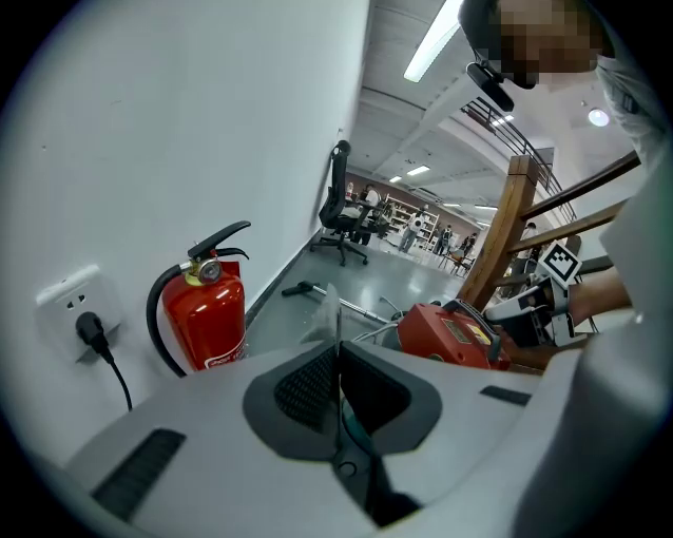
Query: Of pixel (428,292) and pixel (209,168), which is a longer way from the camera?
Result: pixel (428,292)
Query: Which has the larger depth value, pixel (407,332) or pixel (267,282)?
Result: pixel (267,282)
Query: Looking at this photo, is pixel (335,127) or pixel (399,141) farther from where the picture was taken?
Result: pixel (399,141)
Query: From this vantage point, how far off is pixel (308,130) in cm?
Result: 60.0
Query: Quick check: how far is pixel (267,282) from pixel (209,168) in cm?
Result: 59.3
